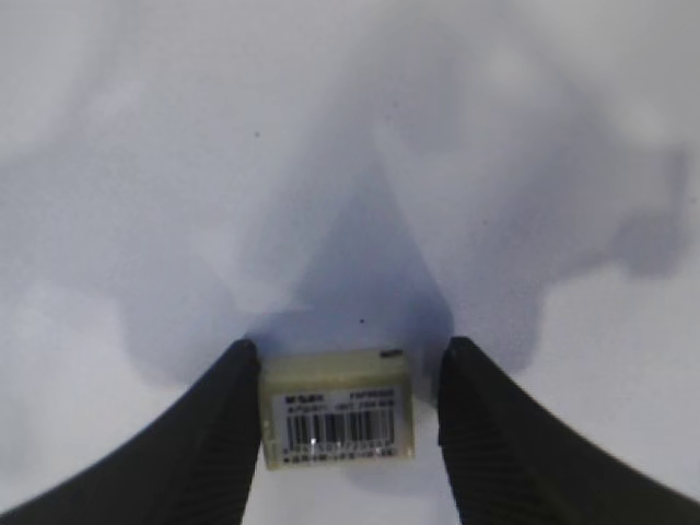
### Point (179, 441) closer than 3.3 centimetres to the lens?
No

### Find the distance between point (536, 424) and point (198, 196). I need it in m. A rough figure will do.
0.08

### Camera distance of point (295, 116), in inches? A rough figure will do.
4

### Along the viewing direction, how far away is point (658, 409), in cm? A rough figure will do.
13

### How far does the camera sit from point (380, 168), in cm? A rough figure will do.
11

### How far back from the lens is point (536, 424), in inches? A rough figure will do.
3

